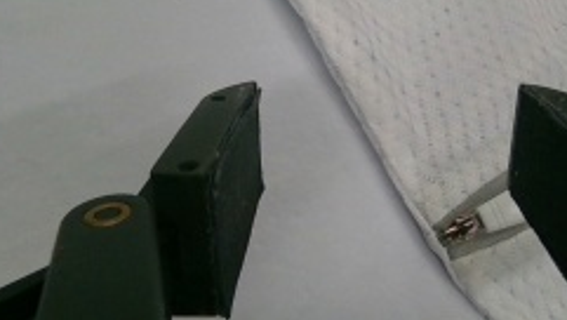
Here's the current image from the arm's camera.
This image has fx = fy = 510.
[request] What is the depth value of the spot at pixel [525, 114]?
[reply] 0.095 metres.
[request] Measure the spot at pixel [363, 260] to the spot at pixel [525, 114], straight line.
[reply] 0.067 metres.
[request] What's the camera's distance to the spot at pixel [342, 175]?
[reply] 0.152 metres.
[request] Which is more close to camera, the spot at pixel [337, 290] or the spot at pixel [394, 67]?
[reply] The spot at pixel [337, 290].
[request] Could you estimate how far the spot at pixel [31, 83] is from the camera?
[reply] 0.139 metres.
